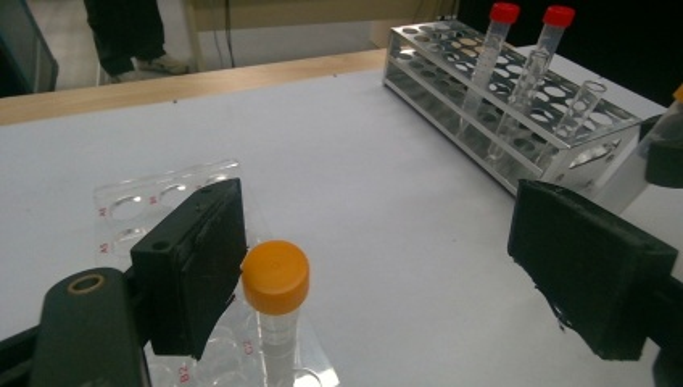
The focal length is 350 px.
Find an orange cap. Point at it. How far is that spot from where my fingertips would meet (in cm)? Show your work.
Where the fingertips would meet: at (372, 199), depth ≈ 11.2 cm
Orange cap: at (276, 262), depth ≈ 10.7 cm
Ahead = object depth - fingertip depth = 10.7 - 11.2 = -0.5 cm
Right of the fingertips ≈ -3.0 cm
Down from the fingertips ≈ 1.9 cm
Straight-line distance = √(ahead² + right² + down²) = √((-0.5)² + (-3.0)² + 1.9²) = 3.6 cm
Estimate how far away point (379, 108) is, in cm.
41.3
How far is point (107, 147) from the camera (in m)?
0.32
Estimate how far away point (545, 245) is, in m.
0.09
